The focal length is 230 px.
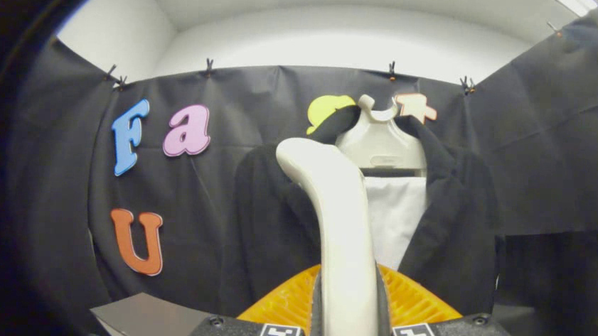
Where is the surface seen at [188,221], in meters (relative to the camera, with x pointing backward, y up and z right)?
(-0.712, -0.205, -0.399)

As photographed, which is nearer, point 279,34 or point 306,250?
point 306,250

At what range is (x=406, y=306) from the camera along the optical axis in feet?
0.252

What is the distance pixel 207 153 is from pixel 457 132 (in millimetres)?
999

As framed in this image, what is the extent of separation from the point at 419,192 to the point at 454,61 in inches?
45.23

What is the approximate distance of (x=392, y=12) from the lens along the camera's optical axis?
39.65 inches

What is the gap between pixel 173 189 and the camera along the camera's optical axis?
0.735 meters

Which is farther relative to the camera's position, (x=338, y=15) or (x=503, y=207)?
(x=338, y=15)

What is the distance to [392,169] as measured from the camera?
28.6 centimetres

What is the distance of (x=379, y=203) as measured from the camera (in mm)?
260

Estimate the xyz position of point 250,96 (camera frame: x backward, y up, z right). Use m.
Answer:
(-0.796, 0.295, -0.189)

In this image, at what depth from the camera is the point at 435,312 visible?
2.53 inches

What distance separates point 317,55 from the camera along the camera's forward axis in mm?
899

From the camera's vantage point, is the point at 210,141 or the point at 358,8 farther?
the point at 358,8

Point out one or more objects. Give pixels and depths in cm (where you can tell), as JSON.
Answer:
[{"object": "pale moulded hanger form", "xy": [382, 143]}, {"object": "black cloth wall", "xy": [589, 129]}, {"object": "white shirt panel", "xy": [398, 214], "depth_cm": 25.3}, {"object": "garment steamer", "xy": [347, 249]}, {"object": "dark jacket", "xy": [460, 228], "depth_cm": 23.1}, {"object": "grey flat board", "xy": [141, 323]}]

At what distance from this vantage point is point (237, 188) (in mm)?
289

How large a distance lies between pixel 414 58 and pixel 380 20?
0.395 m

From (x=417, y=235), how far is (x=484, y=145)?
800mm
